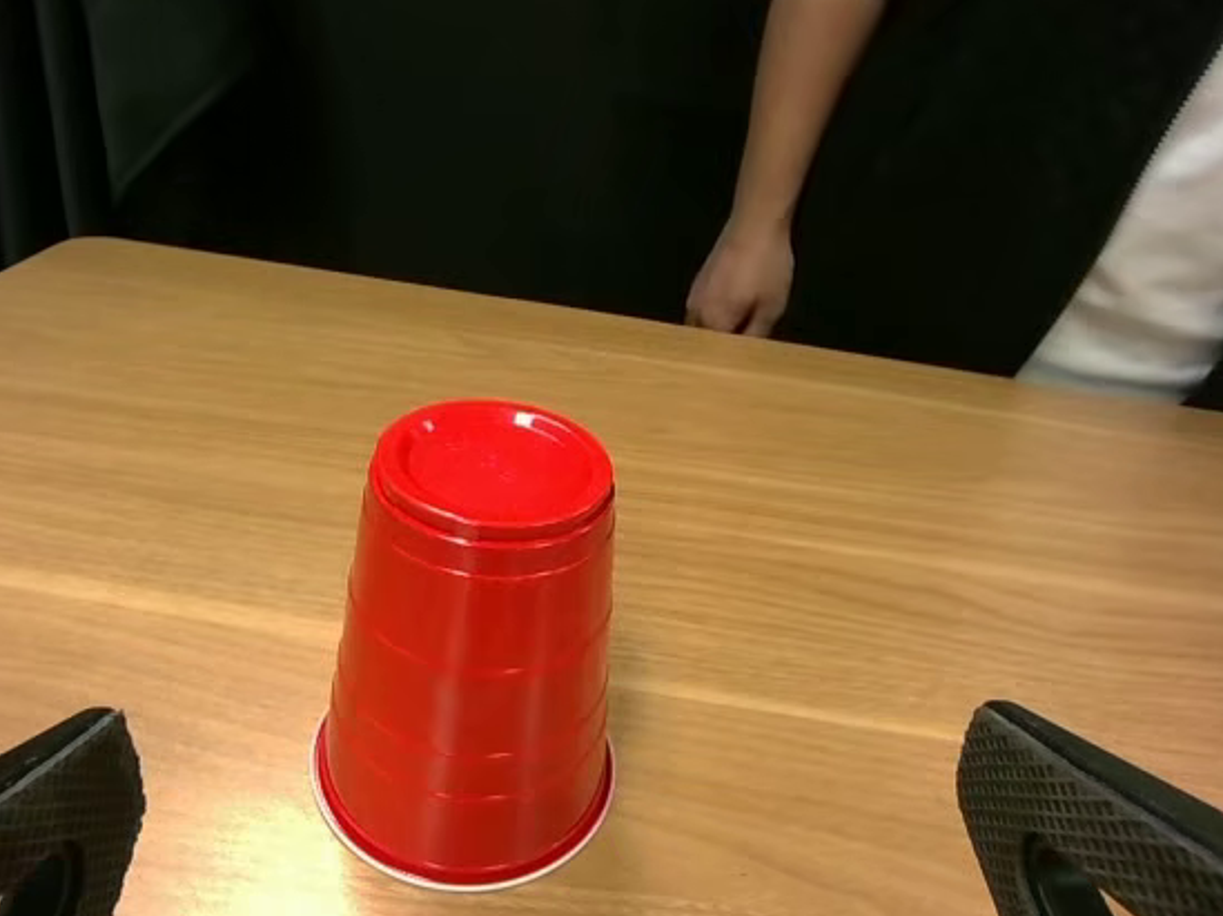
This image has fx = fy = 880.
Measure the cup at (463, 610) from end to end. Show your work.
True size ≈ 13.7 cm
Opposite edges: (461, 890), (465, 402)
Apparent size = √((465 - 461)² + (890 - 402)²) = 488 px
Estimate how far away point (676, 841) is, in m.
0.264
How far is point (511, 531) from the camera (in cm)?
20.0
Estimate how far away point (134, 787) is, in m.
0.080
